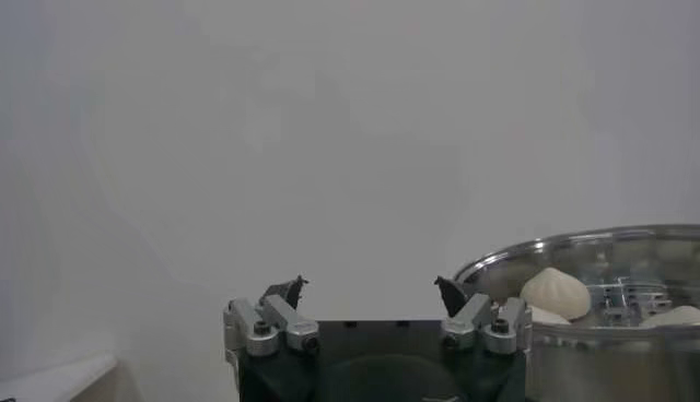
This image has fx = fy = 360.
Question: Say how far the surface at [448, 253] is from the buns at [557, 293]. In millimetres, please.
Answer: Around 282 millimetres.

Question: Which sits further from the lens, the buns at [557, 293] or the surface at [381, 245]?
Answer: It would be the surface at [381, 245].

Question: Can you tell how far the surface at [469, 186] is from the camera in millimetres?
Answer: About 659 millimetres.

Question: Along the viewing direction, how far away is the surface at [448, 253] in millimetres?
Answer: The depth is 674 millimetres.

